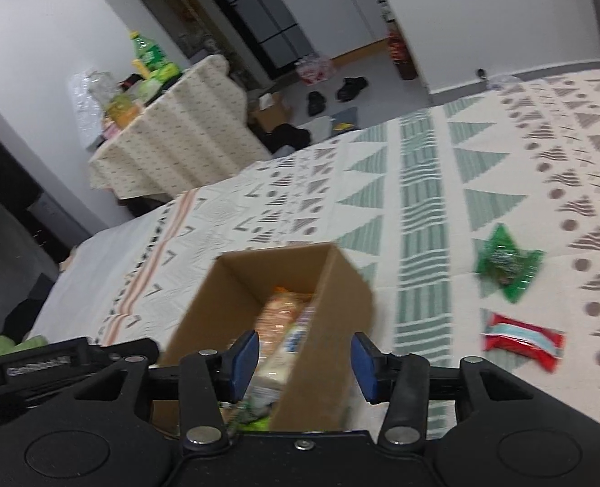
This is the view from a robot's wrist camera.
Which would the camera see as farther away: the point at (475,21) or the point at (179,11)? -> The point at (179,11).
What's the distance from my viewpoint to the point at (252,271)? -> Around 0.357 m.
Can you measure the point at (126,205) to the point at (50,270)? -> Around 1.533 m.
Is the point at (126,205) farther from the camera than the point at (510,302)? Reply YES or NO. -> YES.
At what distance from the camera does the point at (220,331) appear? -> Around 0.351 m.
